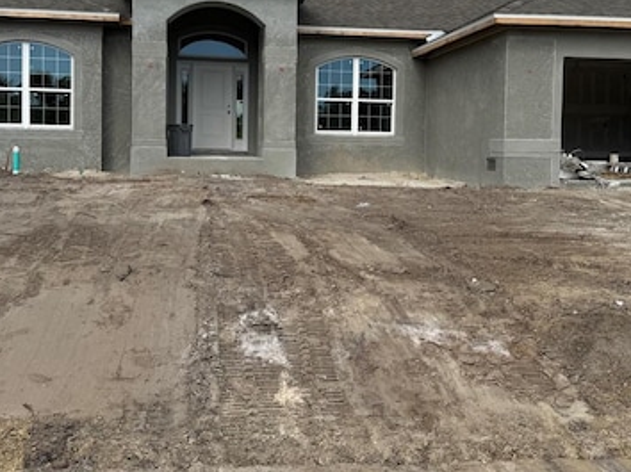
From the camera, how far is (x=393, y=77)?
1744 cm

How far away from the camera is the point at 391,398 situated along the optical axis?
17.8 ft

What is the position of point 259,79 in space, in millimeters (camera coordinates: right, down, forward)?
(-1325, -3709, 17481)

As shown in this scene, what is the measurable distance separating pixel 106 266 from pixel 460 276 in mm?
3565

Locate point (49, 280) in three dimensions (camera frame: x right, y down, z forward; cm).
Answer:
(-251, 41, 719)

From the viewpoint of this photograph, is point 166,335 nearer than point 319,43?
Yes

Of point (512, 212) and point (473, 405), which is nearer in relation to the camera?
point (473, 405)

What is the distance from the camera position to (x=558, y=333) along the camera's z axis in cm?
642

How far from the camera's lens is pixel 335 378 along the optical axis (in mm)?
5628

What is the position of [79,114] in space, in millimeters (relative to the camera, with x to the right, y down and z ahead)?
(-4988, -2568, 15749)

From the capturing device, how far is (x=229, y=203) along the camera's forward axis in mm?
10868

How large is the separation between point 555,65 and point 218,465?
11218 millimetres

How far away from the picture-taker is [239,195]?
465 inches

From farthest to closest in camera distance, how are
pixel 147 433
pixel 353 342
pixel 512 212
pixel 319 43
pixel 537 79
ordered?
pixel 319 43, pixel 537 79, pixel 512 212, pixel 353 342, pixel 147 433

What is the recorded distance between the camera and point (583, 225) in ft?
33.6

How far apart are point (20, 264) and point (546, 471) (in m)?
5.33

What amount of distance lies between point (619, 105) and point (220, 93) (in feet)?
33.5

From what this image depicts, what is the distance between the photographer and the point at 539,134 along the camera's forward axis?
13.7m

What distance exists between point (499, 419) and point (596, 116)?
15544 millimetres

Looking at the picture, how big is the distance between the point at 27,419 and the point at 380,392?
238cm

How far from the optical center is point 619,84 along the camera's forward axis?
18953 mm

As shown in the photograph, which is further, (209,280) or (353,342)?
(209,280)

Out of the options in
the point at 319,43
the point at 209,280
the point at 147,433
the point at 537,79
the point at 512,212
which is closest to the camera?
the point at 147,433
